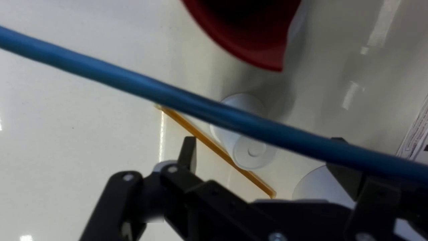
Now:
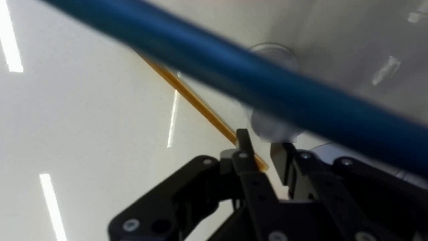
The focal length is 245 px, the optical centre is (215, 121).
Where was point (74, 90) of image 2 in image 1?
[117, 152]
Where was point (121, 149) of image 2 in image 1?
hidden
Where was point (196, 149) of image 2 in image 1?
hidden
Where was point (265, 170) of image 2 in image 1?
[274, 196]
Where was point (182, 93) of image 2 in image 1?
[203, 143]
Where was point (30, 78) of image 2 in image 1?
[83, 147]
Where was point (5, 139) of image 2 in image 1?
[54, 200]
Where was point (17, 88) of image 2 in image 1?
[71, 157]
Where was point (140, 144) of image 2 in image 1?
hidden
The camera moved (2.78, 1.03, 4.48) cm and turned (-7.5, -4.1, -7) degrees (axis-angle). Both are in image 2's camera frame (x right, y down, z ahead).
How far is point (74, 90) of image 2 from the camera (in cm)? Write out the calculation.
Match in image 1: (117, 152)
Lens distortion: small
With the camera's turn undone = (117, 152) rotated by (7.5, 4.1, 7) degrees = (136, 109)
Shift in x = 136 - 74 = 62 px
Pixels from centre = 136 - 215 = -79 px
Depth = (focal length × move right - pixels from centre × move ahead) / shift = (245 × 2.78 - (-79) × 4.48) / 62 = (681.1 - (-353.92)) / 62 = 1035.02 / 62 = 16.7 cm
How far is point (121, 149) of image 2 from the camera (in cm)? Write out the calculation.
Match in image 1: hidden, so can't triangulate
Depth ≈ 20.2 cm
